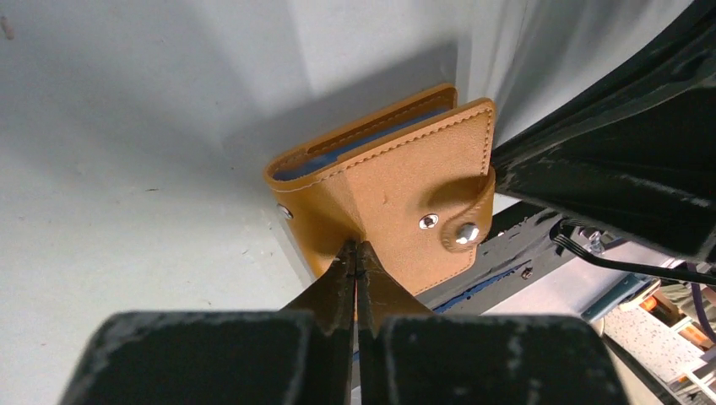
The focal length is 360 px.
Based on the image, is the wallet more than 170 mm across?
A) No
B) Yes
A
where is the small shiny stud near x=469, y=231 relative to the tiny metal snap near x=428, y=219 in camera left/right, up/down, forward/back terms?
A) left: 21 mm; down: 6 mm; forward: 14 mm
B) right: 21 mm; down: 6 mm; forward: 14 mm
B
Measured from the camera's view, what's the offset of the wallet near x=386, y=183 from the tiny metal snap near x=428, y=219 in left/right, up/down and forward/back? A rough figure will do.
Left: 19 mm; up: 14 mm; back: 22 mm.
